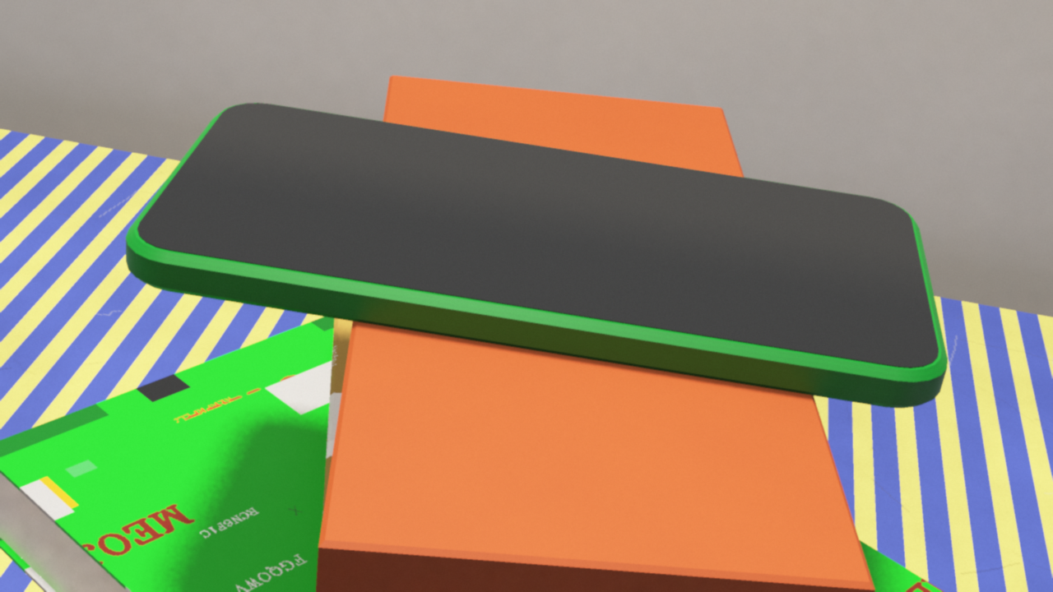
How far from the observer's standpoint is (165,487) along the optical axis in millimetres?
352

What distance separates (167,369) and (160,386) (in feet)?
0.475

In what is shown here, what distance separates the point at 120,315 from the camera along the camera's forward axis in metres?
0.554

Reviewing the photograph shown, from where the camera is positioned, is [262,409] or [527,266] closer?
[527,266]

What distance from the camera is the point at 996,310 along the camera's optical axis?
0.631m

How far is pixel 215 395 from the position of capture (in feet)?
1.266

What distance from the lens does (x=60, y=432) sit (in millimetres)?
366

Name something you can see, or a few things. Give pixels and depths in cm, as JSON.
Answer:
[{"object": "phone", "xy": [549, 253], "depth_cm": 28.9}]

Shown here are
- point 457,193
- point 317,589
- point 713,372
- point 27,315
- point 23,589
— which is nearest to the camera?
point 317,589

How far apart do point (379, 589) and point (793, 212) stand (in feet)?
0.427

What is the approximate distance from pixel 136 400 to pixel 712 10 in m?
0.331

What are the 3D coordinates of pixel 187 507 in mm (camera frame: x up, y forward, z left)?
(-47, 347, 75)

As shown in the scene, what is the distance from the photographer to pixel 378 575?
22.6cm

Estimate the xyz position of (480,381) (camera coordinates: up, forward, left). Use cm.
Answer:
(-1.4, 26.4, 0.8)

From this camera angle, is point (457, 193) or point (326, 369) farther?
point (326, 369)

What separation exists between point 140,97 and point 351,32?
10.4 centimetres

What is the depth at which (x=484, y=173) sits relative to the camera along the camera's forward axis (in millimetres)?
315

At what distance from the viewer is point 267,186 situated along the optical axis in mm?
299
